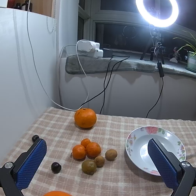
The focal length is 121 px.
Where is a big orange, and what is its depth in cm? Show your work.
Position in the image: (85, 117)
Edges: (74, 118), (96, 118)
Span in pixels = 96 - 74 = 22 px
Physical span: about 7.3 cm
Depth = focal length * physical span / span in pixels = 121 * 7.3 / 22 = 40.1 cm
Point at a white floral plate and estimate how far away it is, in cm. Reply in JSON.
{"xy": [132, 136], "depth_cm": 32.2}
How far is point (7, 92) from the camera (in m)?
0.262
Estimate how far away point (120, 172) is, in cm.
25.0
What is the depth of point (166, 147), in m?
0.301
